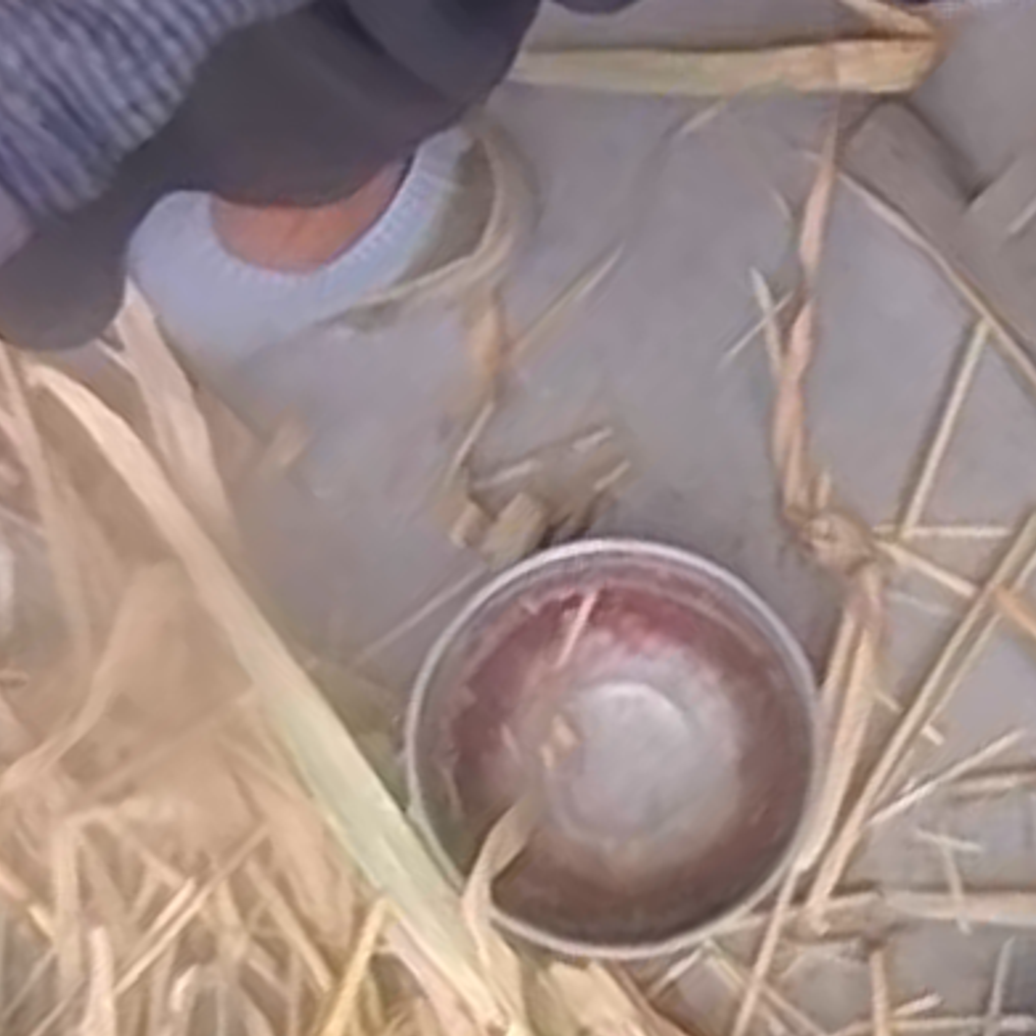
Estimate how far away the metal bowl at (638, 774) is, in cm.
78.1
